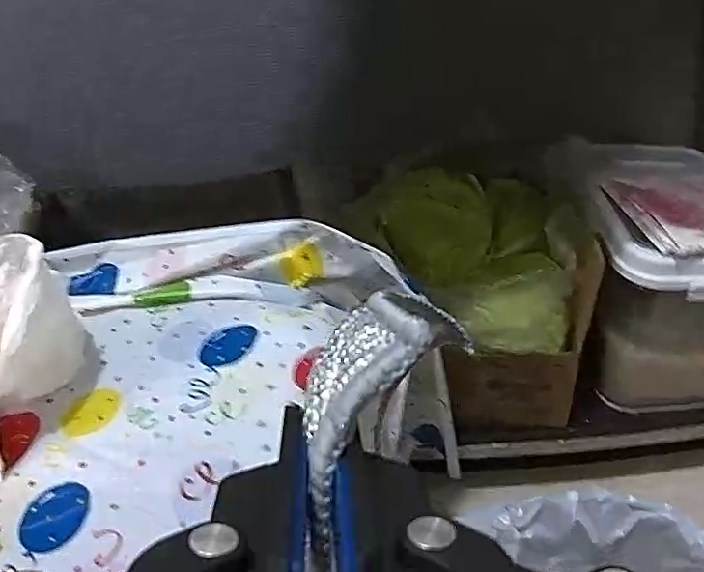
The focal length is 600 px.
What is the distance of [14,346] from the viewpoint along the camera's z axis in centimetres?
27.5

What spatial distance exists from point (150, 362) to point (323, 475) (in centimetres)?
28.4

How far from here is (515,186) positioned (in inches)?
32.28

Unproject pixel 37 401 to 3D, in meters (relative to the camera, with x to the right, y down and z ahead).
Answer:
(-0.193, 0.072, 0.327)

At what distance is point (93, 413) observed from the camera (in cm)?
31.5

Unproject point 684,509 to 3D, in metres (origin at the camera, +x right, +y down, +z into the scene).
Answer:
(0.473, 0.313, 0.705)

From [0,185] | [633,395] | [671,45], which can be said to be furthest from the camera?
[671,45]

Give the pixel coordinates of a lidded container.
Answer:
[697,267]

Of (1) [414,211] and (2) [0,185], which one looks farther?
(1) [414,211]

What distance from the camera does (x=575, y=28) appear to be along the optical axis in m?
0.809

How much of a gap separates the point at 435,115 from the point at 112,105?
60.7cm

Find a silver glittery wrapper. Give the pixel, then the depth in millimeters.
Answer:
(350, 372), 108 millimeters

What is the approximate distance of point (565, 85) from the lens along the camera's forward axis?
2.815 ft

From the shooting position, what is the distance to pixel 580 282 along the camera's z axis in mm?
611

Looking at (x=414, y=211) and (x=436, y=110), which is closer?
(x=414, y=211)

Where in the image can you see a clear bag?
(610, 556)

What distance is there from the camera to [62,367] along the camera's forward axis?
330 millimetres

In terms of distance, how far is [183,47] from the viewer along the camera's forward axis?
1.197 ft

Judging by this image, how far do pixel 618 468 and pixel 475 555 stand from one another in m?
0.832

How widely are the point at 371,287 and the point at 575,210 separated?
0.321m
